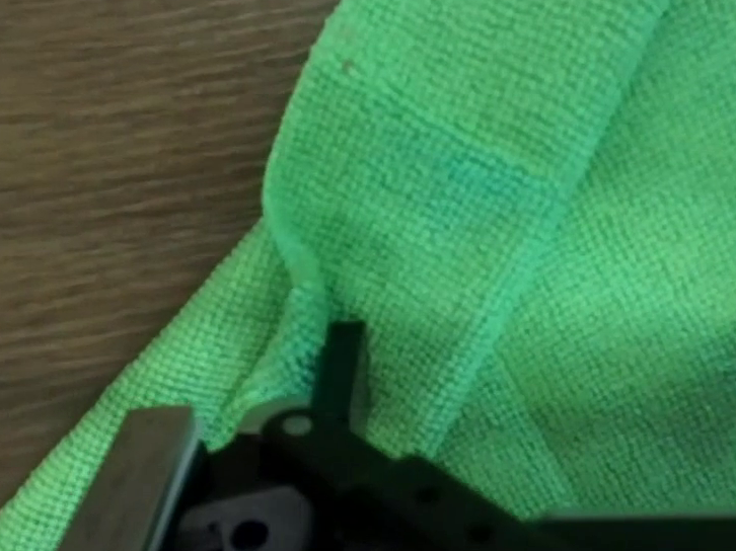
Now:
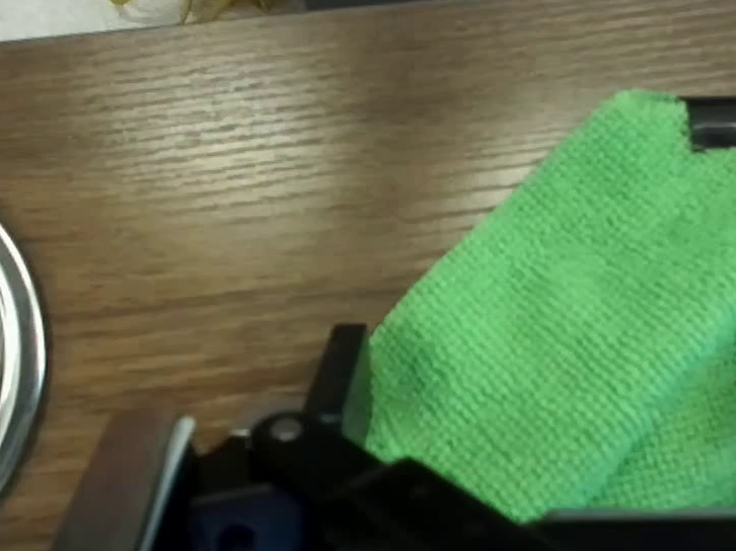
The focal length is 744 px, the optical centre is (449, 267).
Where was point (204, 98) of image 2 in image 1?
out of view
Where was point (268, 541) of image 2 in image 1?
on the gripper
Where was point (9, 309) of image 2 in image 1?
out of view
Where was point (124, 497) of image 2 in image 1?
on the gripper
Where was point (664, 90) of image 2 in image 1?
out of view
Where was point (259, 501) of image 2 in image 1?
on the gripper
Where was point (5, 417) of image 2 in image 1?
out of view
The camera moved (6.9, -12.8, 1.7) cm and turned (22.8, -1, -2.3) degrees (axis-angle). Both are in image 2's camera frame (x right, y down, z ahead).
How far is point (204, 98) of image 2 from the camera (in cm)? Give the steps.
In image 1: out of view, so can't triangulate
Depth by eye ≈ 17.9 cm
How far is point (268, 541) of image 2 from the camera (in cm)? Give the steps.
In image 1: it moves with the camera, so can't triangulate
Depth by eye ≈ 11.4 cm
